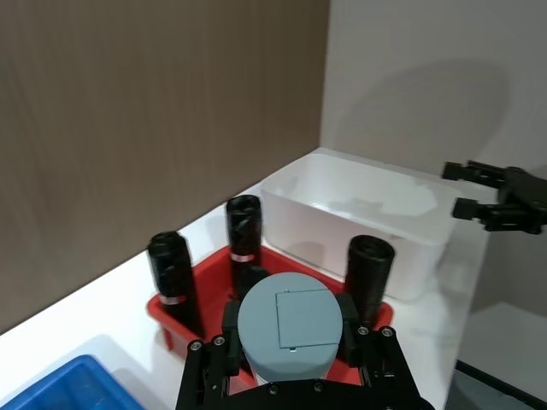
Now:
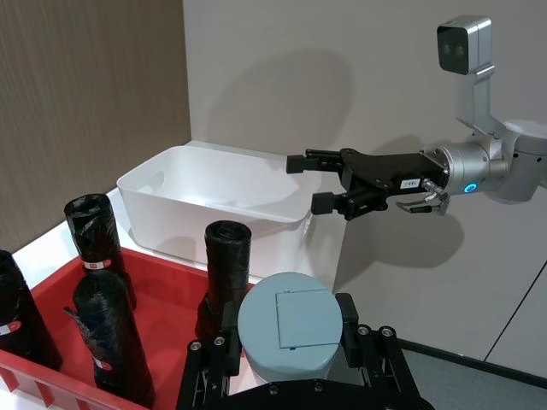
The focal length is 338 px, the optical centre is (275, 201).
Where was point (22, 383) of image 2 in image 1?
[178, 345]
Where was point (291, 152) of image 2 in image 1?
[423, 167]
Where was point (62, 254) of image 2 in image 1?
[207, 241]
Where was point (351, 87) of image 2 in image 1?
[507, 101]
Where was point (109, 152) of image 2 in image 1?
[251, 154]
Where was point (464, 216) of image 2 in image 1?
out of view
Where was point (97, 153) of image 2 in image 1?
[241, 155]
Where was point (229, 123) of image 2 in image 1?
[360, 133]
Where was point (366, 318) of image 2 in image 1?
[489, 361]
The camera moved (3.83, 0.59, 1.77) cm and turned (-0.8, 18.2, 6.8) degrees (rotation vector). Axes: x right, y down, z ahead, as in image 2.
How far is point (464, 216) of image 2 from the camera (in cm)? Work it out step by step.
Same point in image 1: out of view, so can't triangulate
Estimated depth ≈ 93.3 cm
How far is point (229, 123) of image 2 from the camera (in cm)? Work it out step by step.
Same point in image 1: (360, 133)
Lens distortion: small
With the camera's turn undone = (360, 133) rotated by (0.8, -18.2, -6.8) degrees = (243, 127)
Shift in x = 243 - 229 = 14 px
Pixels from centre = 243 - 275 = -32 px
Depth = (focal length * move right - pixels from centre * move ahead) / shift = (338 * 3.83 - (-32) * 1.77) / 14 = (1294.54 - (-56.64)) / 14 = 1351.18 / 14 = 96.5 cm
